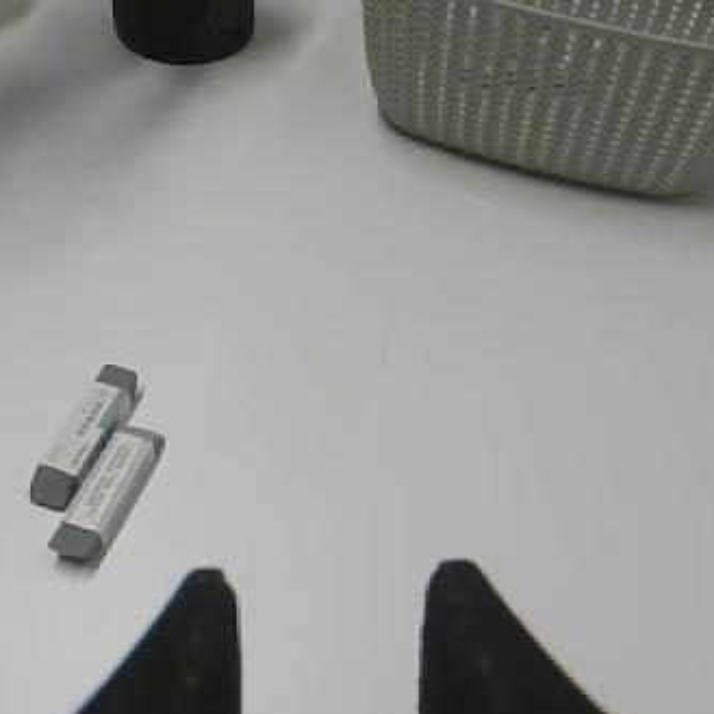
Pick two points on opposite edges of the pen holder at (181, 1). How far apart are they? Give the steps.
True size ~ 6.9 cm
Opposite edges: (113, 6), (252, 6)
Size in the image = 252 - 113 = 139 px
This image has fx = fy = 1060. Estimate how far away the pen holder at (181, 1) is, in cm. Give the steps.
Distance = focal length * true size / size in the image = 1060 * 6.9 / 139 = 52.6 cm
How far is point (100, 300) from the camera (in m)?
0.438
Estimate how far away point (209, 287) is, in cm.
44.5
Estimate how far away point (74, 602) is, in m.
0.354
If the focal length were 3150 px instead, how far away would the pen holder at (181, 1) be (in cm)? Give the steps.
Distance = focal length * true size / size in the image = 3150 * 6.9 / 139 = 156.4 cm
